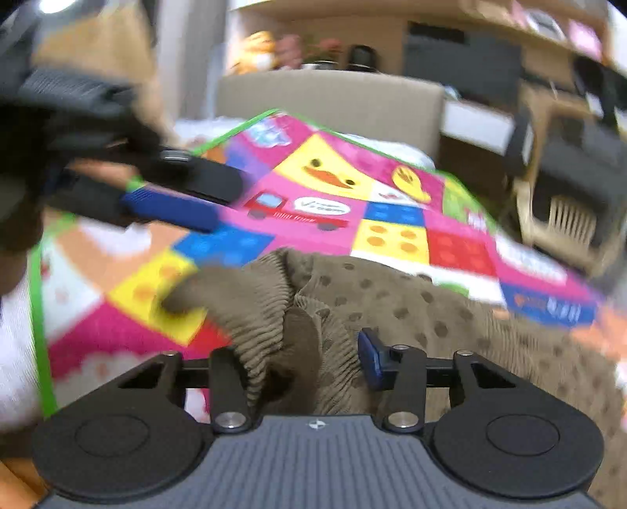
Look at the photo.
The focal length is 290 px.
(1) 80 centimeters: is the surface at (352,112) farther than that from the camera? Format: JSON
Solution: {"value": true}
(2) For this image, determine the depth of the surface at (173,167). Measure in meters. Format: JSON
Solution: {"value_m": 0.109}
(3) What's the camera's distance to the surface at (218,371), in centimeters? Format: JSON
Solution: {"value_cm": 7.8}
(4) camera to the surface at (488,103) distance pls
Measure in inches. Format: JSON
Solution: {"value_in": 47.2}
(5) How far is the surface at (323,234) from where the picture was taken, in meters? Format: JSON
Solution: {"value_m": 0.379}
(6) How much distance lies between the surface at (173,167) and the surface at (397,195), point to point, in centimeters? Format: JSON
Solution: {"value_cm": 54.0}
